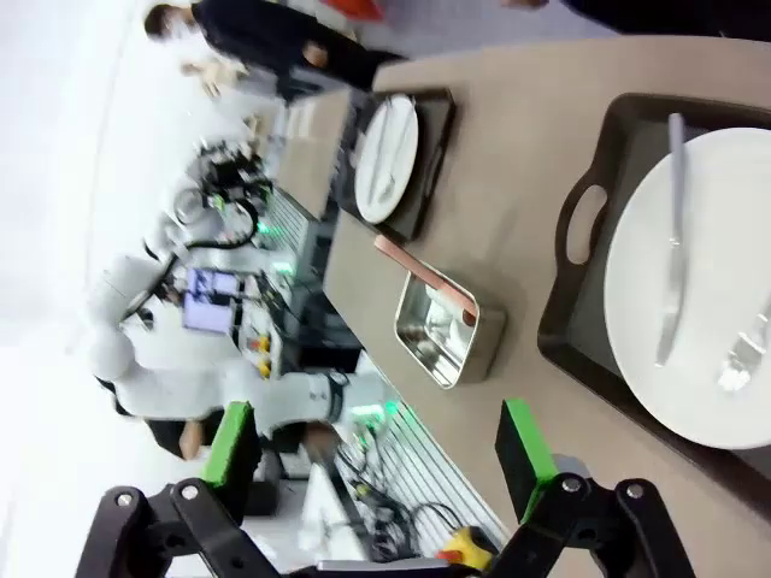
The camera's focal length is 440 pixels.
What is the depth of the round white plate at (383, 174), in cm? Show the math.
Physical size ≈ 26.5 cm
Opposite edges: (370, 221), (404, 95)
Size in pixels = √((404 - 370)² + (221 - 95)²) = 131 px
Depth = focal length · physical size / size in pixels = 440 · 26.5 / 131 = 89.0 cm
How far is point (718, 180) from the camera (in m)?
0.280
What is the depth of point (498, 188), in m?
0.570
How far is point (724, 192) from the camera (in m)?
0.276
